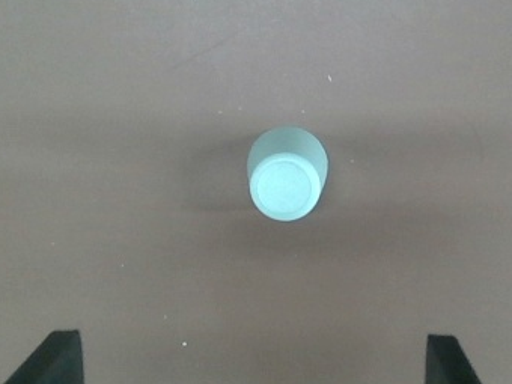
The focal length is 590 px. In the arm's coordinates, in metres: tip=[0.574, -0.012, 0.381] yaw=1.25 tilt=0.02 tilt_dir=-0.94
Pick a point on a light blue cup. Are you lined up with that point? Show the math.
Light blue cup: at (286, 157)
Going straight down, the gripper lands at: (286, 161)
Error right in the image: about 0.001 m
Error up in the image: about 0.003 m
Image right, in the arm's axes = (cos(yaw), sin(yaw)) = (cos(1.25), sin(1.25)) = (0.315, 0.949)
Image up, in the arm's axes = (-sin(yaw), cos(yaw)) = (-0.949, 0.315)
Move = error right * image right + error up * image up = 0.001 * (0.315, 0.949) + 0.003 * (-0.949, 0.315) = (-0.003, 0.002) m
New position = tip + move = (0.574, -0.012) + (-0.003, 0.002) = (0.571, -0.010) m
Length of the move = sqrt((-0.003)^2 + 0.002^2) = 0.004 m
Lined up (within 0.02 m)? 0.004 < 0.02, so yes
